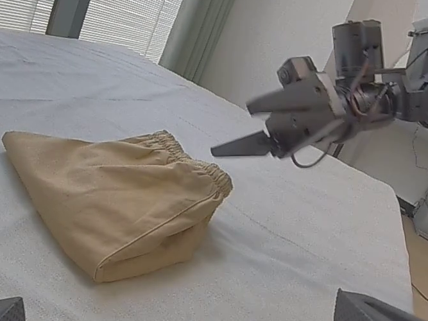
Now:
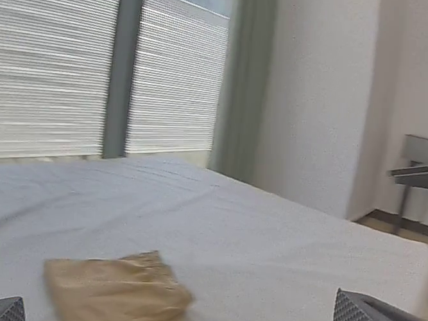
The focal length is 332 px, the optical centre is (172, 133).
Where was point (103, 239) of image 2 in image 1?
[76, 118]
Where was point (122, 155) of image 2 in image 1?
[74, 39]
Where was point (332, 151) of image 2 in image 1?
hidden
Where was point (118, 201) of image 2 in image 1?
[81, 79]
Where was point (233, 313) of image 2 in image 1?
[261, 228]
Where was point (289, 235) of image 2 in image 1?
hidden
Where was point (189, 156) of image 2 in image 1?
[141, 55]
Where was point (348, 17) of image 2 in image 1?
out of view
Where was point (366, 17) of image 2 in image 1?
out of view
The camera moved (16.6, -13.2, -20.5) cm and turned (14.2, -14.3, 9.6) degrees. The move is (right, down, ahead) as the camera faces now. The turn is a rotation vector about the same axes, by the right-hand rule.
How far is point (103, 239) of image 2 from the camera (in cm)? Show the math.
In image 1: (76, 118)
Lens distortion: small
Corrected for the turn = (76, 118) rotated by (-14.2, 14.3, -9.6) degrees = (166, 209)
Disparity in x = 166 - 103 = 63 px
Pixels from centre = 166 - 172 = -6 px
Depth = (focal length × move right - pixels from centre × move ahead) / disparity = (332 × 16.6 - (-6) × (-20.5)) / 63 = (5511.2 - 123) / 63 = 5388.2 / 63 = 85.5 cm
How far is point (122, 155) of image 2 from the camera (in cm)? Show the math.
In image 1: (74, 39)
Lens distortion: too large to triangulate
Estimated depth ≈ 181.8 cm
